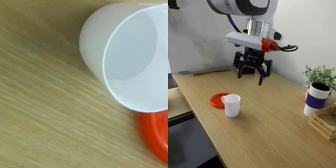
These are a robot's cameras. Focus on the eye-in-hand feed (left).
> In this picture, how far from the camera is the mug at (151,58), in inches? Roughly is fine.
Roughly 14 in.
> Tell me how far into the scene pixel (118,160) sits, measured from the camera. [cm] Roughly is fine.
Estimated at 39 cm.
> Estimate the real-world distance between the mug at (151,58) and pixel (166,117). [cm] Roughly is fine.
Just about 6 cm.
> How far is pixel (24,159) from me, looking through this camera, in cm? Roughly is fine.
About 36 cm.
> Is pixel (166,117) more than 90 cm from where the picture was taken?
No.
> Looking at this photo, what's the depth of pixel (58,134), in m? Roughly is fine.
Maybe 0.37 m.
